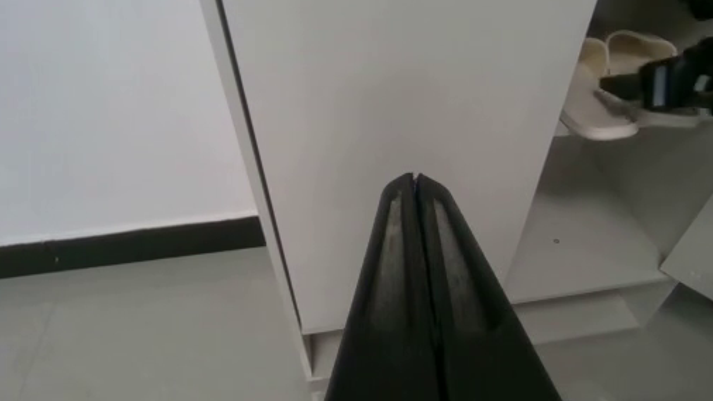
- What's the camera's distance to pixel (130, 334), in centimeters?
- 61.5 centimeters
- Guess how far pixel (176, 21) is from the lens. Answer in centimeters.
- 47.6 centimeters
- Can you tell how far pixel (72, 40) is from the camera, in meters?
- 0.479 meters
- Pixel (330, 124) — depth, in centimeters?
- 29.5 centimeters
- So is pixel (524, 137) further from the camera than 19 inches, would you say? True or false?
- False
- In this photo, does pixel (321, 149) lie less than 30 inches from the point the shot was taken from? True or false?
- True
